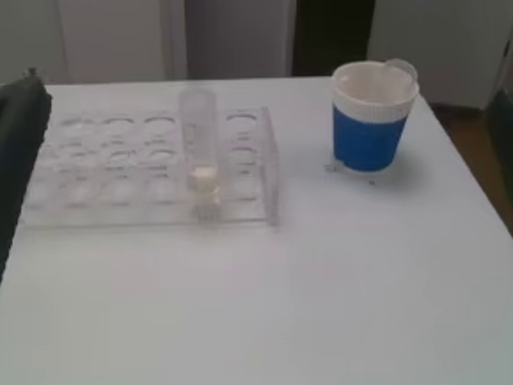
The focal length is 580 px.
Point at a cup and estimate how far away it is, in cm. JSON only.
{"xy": [375, 86], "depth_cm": 54.2}
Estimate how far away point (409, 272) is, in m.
0.463
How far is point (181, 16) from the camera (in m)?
1.236
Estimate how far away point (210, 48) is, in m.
1.457
